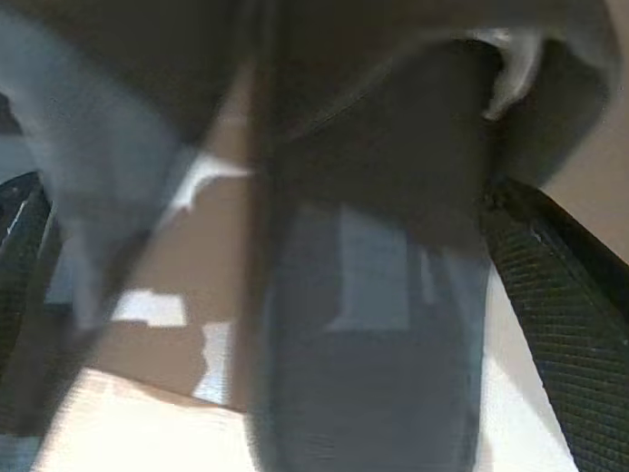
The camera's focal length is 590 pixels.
Q1. What's the camera depth reading for the surface at <257, 377> in mm? Digits only.
A1. 191

Q2. Please tell me whether the surface at <285, 368> or the surface at <577, 198> is farther from the camera.
A2. surface at <577, 198>

Q3. Let me know whether the surface at <257, 321> is farther from the camera than 110 mm. Return a boolean.
A3. true

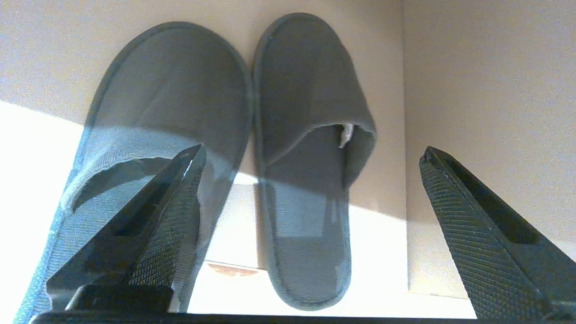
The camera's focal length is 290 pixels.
Q4. What's the camera depth reading for the surface at <443, 173> in mm? Digits only.
A4. 102

Q5. Please tell me whether the surface at <436, 263> or the surface at <145, 29> is farther from the camera.
A5. surface at <436, 263>

Q6. Let me know whether the surface at <313, 143> is farther from the camera than 400 mm. Return a boolean.
A6. false

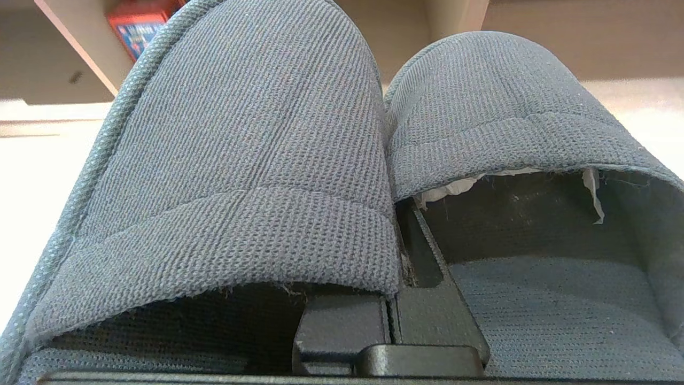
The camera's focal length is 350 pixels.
Q7. What's the camera depth reading for the surface at <119, 64> in mm? Digits only.
A7. 818

Q8. Please tell me whether the surface at <390, 61> or the surface at <463, 24> is farther from the camera.
A8. surface at <390, 61>

